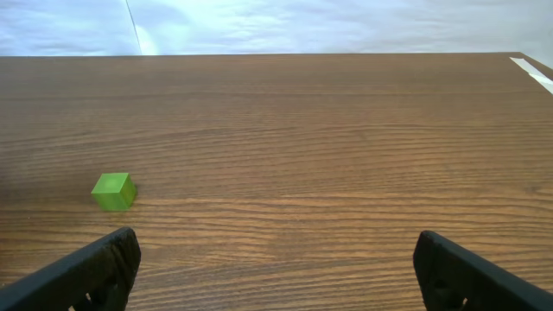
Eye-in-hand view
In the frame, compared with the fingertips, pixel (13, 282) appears lower.
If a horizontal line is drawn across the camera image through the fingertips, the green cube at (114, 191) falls above it.
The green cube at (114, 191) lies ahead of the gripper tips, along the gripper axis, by 14.4 centimetres.
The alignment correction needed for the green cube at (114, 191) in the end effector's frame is 15.5 centimetres to the left and 8.0 centimetres down.
